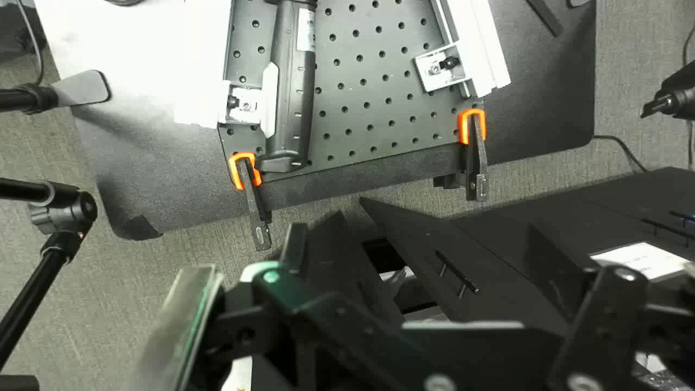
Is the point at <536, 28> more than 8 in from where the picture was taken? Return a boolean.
True
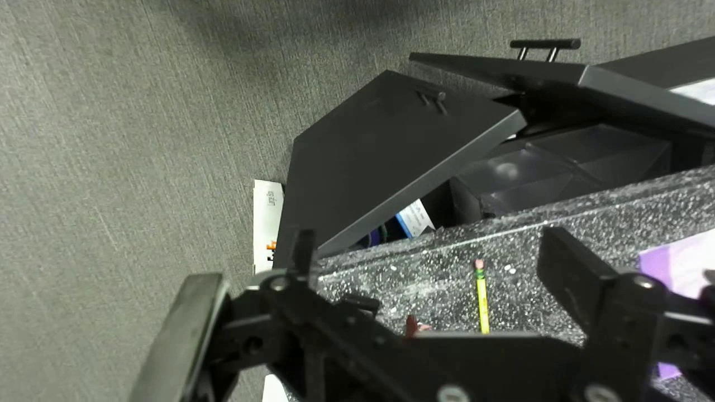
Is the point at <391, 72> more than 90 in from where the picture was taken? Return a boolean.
False
